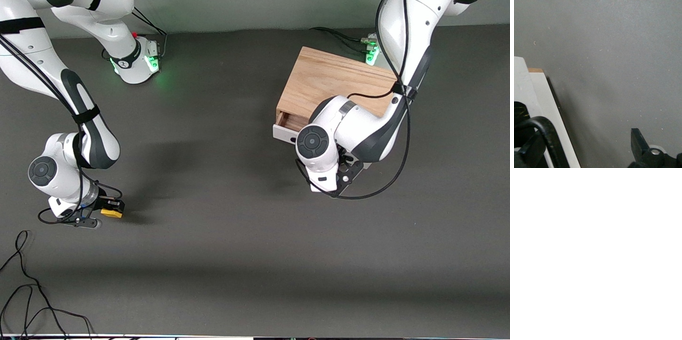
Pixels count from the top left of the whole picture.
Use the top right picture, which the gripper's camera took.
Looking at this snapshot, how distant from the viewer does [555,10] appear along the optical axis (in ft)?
0.961

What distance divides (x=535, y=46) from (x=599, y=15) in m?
0.149

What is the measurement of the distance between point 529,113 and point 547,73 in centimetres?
15.3

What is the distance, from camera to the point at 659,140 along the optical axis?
25.1cm

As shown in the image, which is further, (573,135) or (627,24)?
(573,135)

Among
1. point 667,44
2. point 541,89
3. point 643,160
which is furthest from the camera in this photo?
point 541,89

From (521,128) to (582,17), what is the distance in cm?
22.0

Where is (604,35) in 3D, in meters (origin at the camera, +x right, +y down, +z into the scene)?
(0.011, -0.088, 0.268)

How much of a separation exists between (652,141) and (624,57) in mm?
153

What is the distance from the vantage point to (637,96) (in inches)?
10.16

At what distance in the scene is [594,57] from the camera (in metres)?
0.276

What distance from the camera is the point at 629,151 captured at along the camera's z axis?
26.8cm

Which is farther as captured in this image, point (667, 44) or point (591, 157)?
point (591, 157)

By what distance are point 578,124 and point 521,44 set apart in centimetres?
21.2

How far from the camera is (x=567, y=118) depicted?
301 mm

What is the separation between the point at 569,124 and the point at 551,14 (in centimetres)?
22.5

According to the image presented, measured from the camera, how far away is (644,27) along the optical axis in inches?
9.70

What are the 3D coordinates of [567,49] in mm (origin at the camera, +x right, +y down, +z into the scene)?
(-60, -68, 292)

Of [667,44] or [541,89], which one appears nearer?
[667,44]

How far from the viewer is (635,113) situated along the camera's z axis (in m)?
0.261

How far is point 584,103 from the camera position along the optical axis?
0.288m

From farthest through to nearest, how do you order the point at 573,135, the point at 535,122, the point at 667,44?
the point at 573,135 → the point at 667,44 → the point at 535,122

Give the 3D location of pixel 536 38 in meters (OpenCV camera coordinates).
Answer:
(-0.130, -0.094, 0.311)
